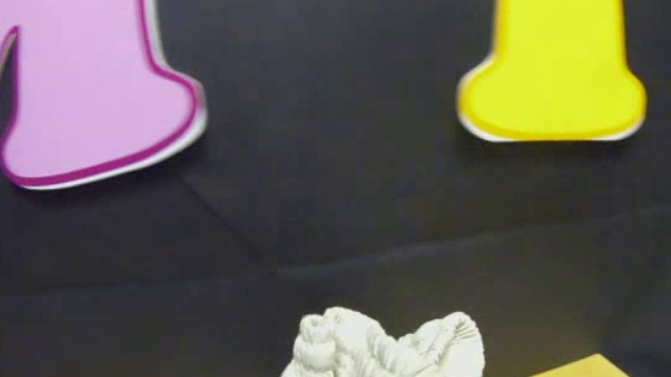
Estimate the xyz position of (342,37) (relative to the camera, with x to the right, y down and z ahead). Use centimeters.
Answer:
(0.1, -11.9, 25.5)

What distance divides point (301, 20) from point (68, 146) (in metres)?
0.20

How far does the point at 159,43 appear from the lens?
0.24 meters

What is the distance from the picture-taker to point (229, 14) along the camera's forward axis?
23.8 cm

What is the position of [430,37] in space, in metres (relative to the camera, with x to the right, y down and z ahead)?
(0.064, -0.126, 0.260)

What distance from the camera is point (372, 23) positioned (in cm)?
25.3

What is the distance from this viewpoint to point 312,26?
24.9 centimetres

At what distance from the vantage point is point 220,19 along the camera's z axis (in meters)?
0.24

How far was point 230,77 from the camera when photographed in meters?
0.26

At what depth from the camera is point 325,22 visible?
0.817 ft

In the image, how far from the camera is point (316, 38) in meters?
0.25
